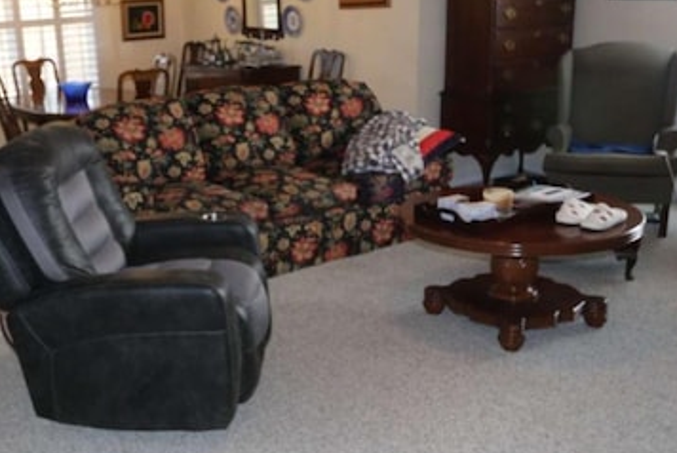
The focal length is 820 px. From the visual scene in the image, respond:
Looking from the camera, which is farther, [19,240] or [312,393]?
[312,393]

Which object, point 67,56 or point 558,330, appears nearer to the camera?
point 558,330

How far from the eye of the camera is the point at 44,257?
8.87ft

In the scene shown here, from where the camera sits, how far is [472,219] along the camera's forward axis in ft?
12.0

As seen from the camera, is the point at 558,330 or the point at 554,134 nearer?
the point at 558,330

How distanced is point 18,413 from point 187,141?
1942 mm

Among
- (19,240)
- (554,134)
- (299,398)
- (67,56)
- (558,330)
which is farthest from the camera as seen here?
(67,56)

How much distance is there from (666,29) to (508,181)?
250 centimetres

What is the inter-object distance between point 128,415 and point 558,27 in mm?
4755

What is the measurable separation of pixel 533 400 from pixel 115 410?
1.55m

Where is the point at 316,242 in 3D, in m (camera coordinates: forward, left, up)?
(4.57, 0.13, -0.09)

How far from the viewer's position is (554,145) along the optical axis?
5374 mm

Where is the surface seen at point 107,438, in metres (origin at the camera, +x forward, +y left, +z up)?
(2.87, 0.83, -0.76)

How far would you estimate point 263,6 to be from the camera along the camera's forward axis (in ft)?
24.7

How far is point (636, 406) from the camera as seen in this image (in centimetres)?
315

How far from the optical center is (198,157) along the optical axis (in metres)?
4.53

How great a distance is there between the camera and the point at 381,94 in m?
6.60

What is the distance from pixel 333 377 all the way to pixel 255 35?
16.5ft

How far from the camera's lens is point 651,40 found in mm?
6153

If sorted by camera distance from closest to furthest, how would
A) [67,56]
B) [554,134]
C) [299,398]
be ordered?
[299,398], [554,134], [67,56]

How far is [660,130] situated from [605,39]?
1.23 m

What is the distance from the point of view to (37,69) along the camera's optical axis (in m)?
7.02

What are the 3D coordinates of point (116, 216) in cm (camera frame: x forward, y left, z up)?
(333, 91, 4)
